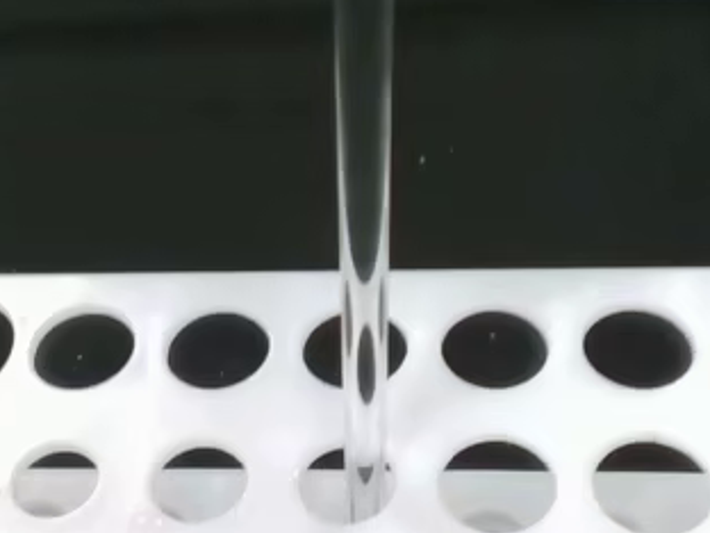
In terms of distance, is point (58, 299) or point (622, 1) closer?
point (58, 299)

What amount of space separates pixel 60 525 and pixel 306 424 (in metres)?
0.050

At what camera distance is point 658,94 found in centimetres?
45.5

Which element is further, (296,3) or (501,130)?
(296,3)

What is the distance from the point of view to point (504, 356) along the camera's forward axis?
307 mm

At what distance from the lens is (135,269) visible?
16.51 inches

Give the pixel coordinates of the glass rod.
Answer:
(365, 169)

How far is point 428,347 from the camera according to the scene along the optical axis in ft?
0.928

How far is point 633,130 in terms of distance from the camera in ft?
1.460

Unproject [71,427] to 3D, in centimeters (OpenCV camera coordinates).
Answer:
(-5.6, 3.2, 27.5)

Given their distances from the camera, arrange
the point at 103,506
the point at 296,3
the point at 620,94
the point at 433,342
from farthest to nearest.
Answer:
1. the point at 296,3
2. the point at 620,94
3. the point at 433,342
4. the point at 103,506

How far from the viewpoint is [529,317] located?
11.29 inches

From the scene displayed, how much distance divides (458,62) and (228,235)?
0.343 ft

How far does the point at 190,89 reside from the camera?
0.471 meters

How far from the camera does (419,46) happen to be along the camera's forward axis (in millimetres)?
478

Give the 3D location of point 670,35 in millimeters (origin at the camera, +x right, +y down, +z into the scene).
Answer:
(106, -78, 474)

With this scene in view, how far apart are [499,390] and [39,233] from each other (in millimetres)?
204

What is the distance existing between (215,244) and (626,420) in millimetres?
186
